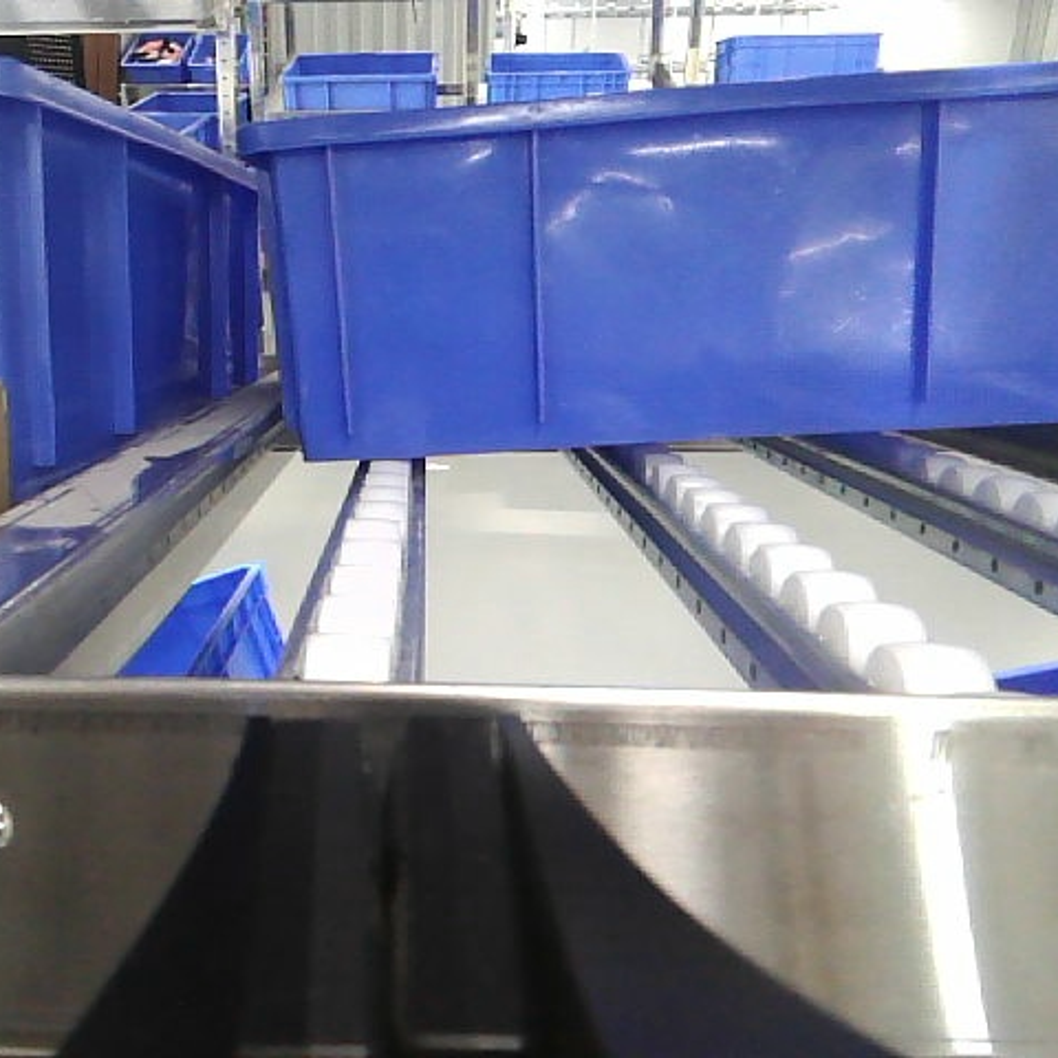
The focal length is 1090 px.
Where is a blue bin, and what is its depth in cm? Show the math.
Position in the image: (821, 254)
Edges: (658, 93), (677, 436)
Span in pixels = √((677 - 658)² + (436 - 93)²) = 344 px
Physical span ≈ 16.6 cm
Depth = focal length · physical span / span in pixels = 1090 · 16.6 / 344 = 52.6 cm
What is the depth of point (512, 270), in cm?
53.2
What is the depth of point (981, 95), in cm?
50.9
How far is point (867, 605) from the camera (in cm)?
32.0
